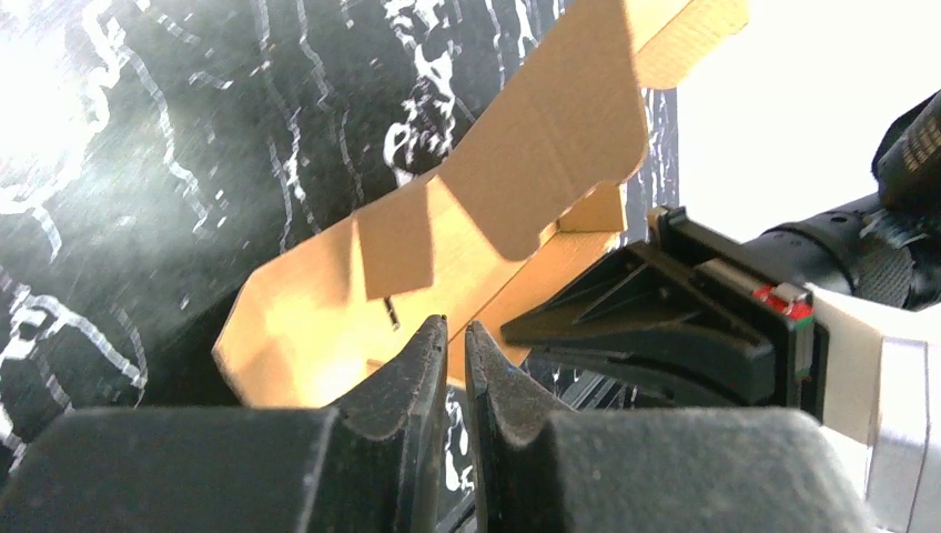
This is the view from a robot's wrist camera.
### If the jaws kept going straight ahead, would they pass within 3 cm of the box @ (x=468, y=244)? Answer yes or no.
no

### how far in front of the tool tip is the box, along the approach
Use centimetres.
roughly 10.5 cm

